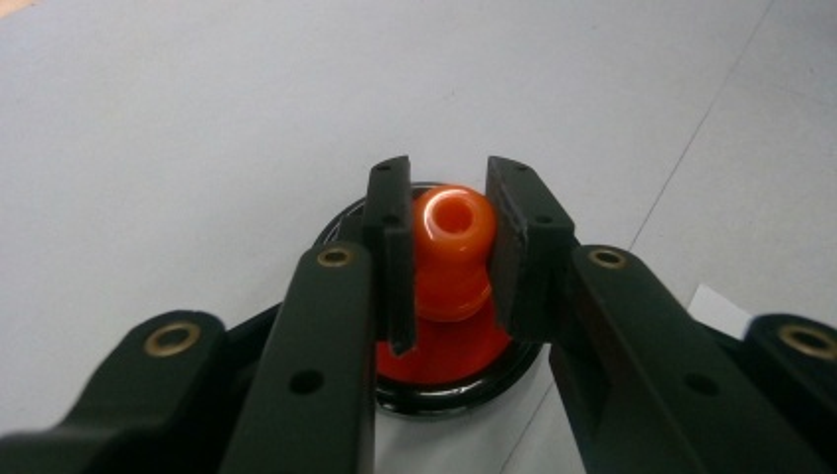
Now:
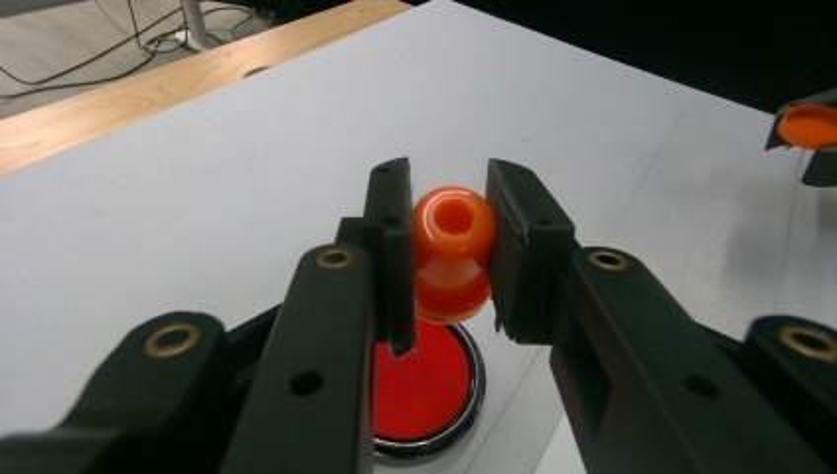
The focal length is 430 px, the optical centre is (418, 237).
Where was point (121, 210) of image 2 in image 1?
[47, 93]
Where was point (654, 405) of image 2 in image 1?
on the gripper
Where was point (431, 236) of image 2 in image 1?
moved
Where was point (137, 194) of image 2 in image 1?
[67, 72]
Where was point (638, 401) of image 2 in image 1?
on the gripper
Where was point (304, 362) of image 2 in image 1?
on the gripper
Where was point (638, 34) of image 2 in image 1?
out of view
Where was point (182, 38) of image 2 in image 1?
out of view
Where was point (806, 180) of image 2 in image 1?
moved
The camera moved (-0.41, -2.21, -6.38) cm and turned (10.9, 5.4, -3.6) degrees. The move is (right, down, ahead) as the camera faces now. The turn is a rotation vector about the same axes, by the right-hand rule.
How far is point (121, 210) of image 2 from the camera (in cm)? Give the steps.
In image 1: (47, 93)
Lens distortion: small
Corrected for the turn = (47, 93) rotated by (-10.9, -5.4, 3.6) degrees = (0, 146)
Shift in x = 0 − 121 = -121 px
Pixels from centre = 0 − 418 = -418 px
Depth = (focal length × move right − pixels from centre × move ahead) / shift = (430 × (-0.41) − (-418) × (-6.38)) / (-121) = (-176.3 − 2666.84) / (-121) = -2843.14 / (-121) = 23.5 cm
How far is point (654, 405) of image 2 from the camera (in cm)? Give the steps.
In image 1: it moves with the camera, so can't triangulate
Estimated depth ≈ 4.8 cm
